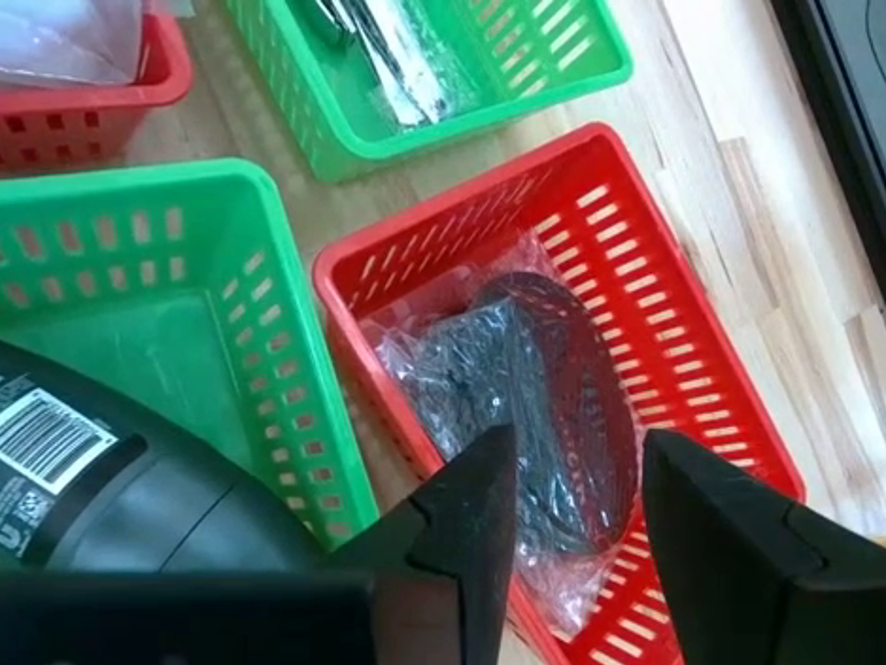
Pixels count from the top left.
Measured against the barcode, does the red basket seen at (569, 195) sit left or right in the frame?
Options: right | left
right

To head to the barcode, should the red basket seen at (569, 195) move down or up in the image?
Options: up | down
down

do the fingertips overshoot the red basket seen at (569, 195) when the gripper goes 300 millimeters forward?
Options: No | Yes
Yes

